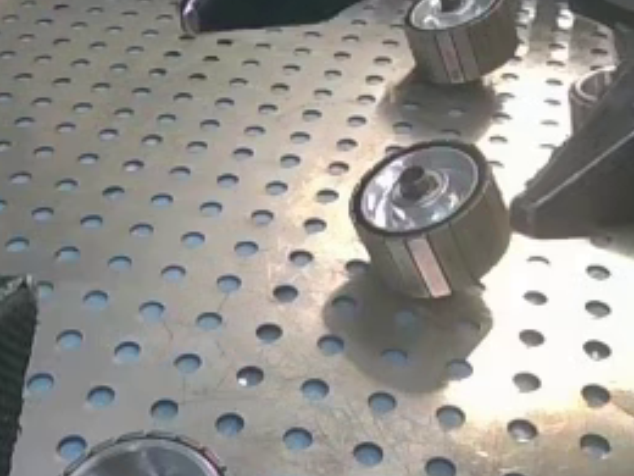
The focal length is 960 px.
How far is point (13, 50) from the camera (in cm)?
34.9
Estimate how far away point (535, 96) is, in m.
0.321
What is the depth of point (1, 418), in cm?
9.0
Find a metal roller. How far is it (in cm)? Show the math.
Pixel: (427, 213)
Edges: (404, 152), (460, 290)
Size in pixels = sqrt((460 - 404)^2 + (290 - 152)^2) = 149 px
Actual size ≈ 3.7 cm
Distance from the camera = focal length * actual size / size in pixels = 960 * 3.7 / 149 = 23.8 cm
